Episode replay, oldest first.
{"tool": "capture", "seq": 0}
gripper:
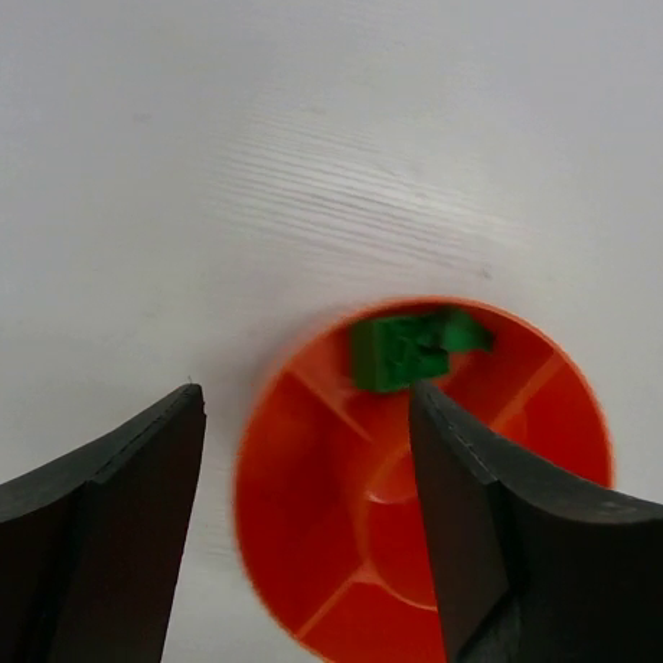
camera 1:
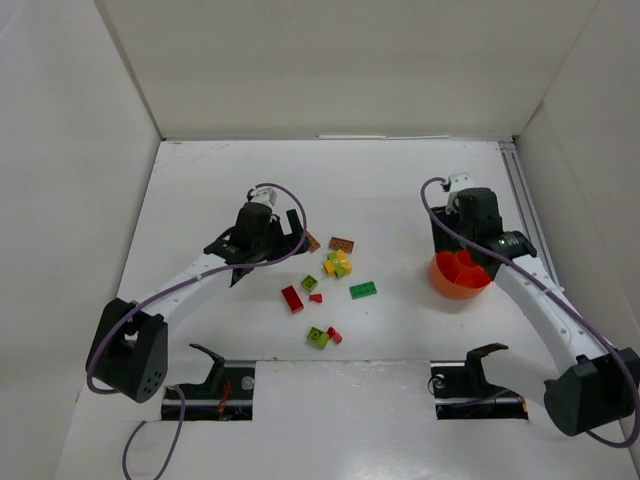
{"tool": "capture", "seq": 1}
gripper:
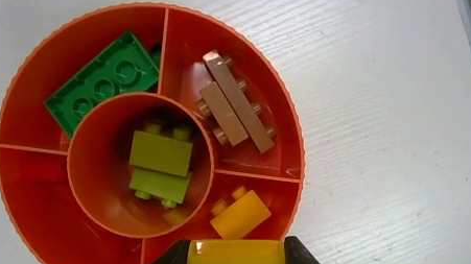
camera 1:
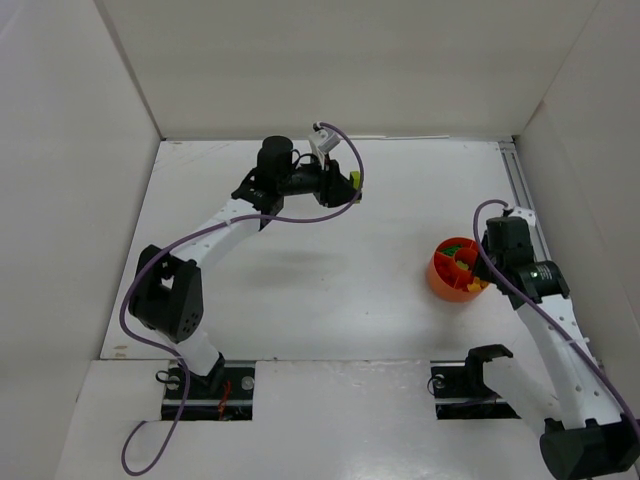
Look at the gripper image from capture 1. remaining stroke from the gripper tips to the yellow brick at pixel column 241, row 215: 2.5 inches
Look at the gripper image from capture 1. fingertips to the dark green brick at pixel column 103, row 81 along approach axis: 4.3 inches
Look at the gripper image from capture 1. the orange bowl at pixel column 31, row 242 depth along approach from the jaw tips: 1.2 inches
